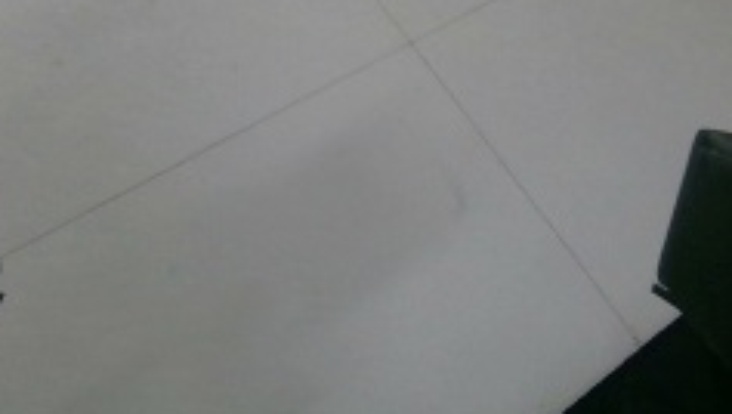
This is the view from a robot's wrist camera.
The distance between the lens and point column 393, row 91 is 20.0cm.
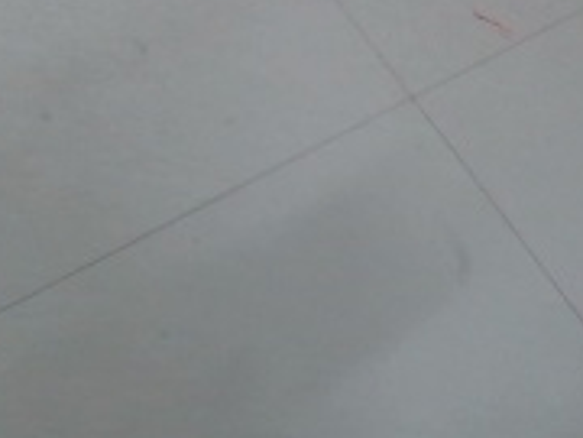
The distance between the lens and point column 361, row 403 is 16.9cm.
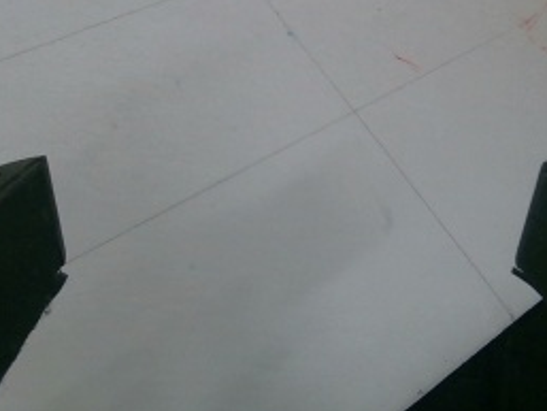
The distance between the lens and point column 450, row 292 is 18.3cm.
